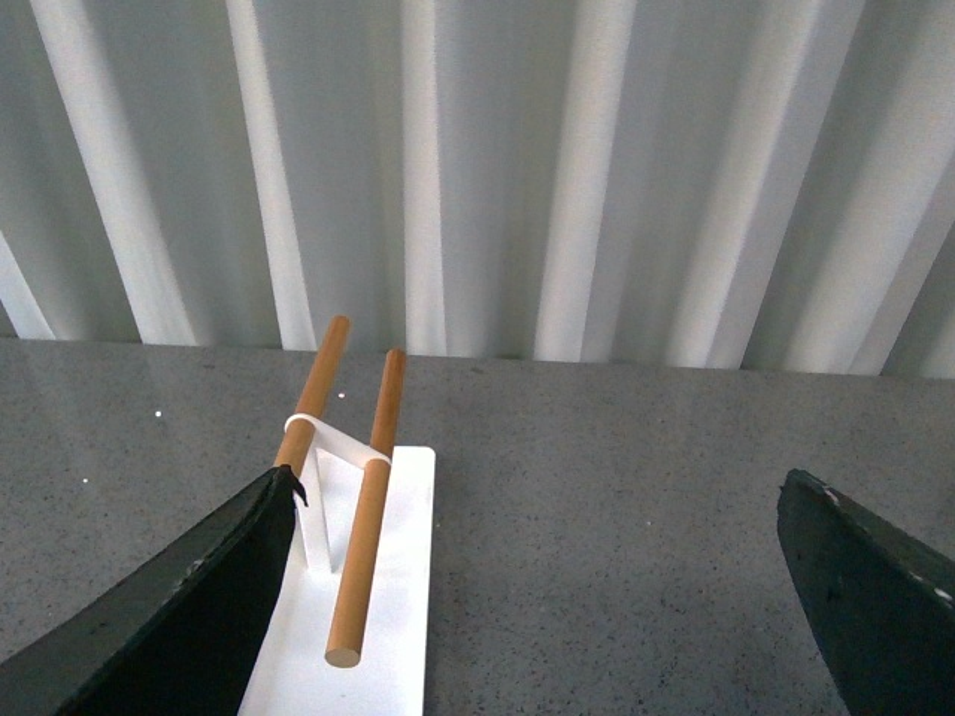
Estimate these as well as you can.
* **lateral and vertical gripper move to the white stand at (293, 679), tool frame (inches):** 4 to the left, 10 down
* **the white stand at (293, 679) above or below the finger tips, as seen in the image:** below
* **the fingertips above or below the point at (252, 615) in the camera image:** above
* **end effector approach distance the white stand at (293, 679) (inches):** 5
